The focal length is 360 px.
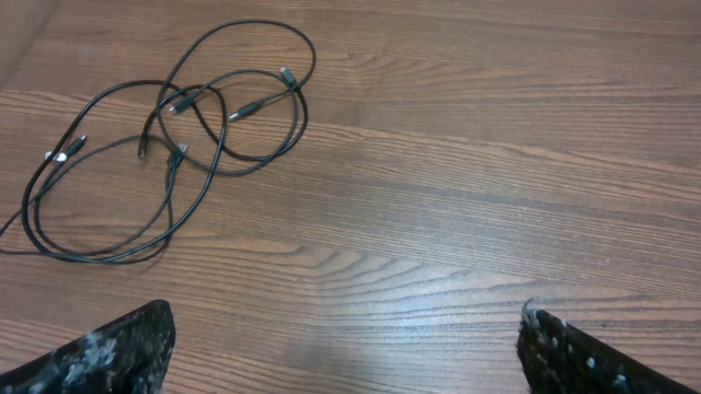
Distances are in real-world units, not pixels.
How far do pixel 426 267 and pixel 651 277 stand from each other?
0.235 m

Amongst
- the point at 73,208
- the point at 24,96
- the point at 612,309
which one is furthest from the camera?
the point at 24,96

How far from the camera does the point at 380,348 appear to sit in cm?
34.7

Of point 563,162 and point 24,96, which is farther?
point 24,96

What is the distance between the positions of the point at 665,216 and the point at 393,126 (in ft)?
1.064

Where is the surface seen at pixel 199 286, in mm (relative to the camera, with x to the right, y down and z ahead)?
(-160, 94, 375)

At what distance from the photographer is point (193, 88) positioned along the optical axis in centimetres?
47.7

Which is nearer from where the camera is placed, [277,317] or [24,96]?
[277,317]

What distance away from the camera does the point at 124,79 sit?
49.1 cm

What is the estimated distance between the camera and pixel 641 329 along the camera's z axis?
349mm

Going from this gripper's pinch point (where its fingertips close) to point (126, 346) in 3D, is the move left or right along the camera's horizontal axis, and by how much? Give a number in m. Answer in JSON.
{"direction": "left", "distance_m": 0.047}

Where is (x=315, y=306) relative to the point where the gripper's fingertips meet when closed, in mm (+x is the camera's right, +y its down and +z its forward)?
(-36, 78, 269)

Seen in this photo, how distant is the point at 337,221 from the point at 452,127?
0.190 m

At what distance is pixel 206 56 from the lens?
504 mm

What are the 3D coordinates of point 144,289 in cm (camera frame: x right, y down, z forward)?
(-22.0, 9.8, 37.5)

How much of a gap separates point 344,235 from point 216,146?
199 mm

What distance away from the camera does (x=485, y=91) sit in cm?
47.0

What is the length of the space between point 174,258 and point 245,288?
8.8cm

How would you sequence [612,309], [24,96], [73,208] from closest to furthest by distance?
[612,309] → [73,208] → [24,96]

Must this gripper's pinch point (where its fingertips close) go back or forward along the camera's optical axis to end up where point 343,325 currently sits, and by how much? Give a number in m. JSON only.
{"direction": "forward", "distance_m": 0.262}

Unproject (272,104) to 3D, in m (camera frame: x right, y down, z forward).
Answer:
(-0.104, -0.122, 0.467)

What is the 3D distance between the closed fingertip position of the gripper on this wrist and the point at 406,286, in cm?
28.8

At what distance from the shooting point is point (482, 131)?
44.4 centimetres

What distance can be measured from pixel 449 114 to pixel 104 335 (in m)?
0.443

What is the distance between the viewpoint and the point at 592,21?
1.697 ft

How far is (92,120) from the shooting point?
463 mm

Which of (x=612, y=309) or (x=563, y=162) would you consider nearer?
(x=612, y=309)
